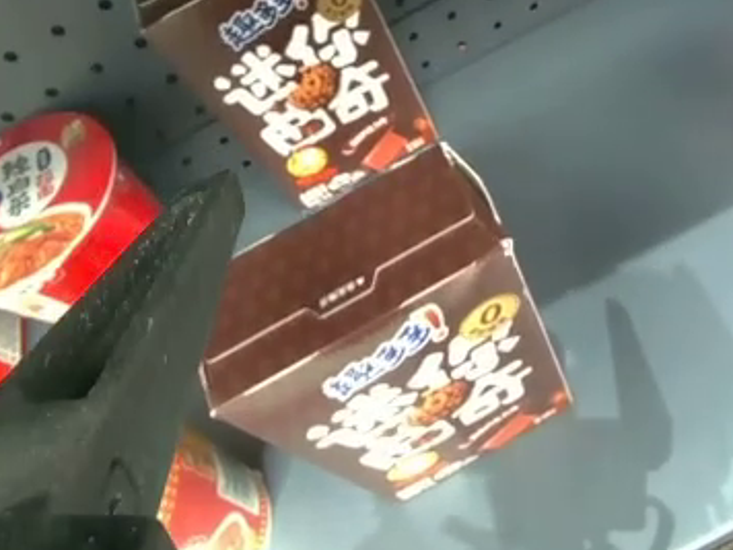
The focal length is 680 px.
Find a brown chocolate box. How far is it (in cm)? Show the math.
Location: (379, 359)
Endpoints: (236, 425), (517, 269)
Size in pixels = √((517 - 236)² + (425 - 269)²) = 321 px
True size ≈ 8.6 cm
Distance from the camera = focal length · true size / size in pixels = 680 · 8.6 / 321 = 18.2 cm
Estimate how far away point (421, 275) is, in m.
0.17
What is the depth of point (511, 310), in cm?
20.5
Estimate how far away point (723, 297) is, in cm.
30.9
